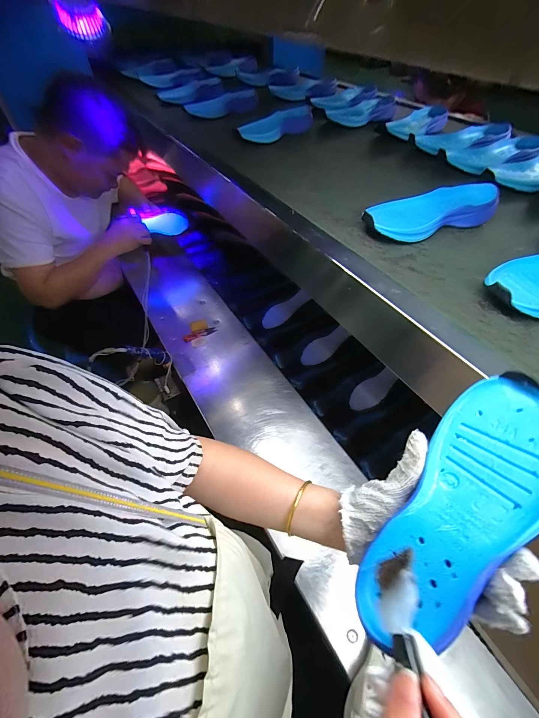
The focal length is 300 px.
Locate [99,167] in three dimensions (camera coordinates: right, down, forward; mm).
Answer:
(-472, -530, 827)

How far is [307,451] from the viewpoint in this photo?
69.3 cm

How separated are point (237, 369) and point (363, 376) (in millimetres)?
358

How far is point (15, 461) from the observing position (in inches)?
6.38

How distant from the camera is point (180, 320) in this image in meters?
0.983

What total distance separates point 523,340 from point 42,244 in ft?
3.649

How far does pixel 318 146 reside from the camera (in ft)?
2.591

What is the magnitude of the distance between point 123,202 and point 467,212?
1.247 meters

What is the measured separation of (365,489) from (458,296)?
0.907 ft

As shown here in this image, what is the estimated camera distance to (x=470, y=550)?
0.232 metres

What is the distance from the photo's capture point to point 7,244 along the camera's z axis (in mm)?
807

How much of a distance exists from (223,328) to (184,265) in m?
0.371

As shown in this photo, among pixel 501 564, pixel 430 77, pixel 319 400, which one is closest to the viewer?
pixel 501 564

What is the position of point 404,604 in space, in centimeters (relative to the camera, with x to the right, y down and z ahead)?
(9.7, 17.5, 21.3)

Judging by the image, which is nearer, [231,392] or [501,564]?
[501,564]

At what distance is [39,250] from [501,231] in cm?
110.0

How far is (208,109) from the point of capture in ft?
3.099

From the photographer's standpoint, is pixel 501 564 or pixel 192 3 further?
pixel 192 3

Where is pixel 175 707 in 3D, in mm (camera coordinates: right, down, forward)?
(-53, 196, 168)

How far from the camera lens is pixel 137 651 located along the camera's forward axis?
0.166 meters

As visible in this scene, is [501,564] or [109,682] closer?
[109,682]

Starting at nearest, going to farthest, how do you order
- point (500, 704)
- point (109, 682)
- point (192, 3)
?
point (109, 682), point (192, 3), point (500, 704)

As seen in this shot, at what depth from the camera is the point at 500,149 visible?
66.2 cm
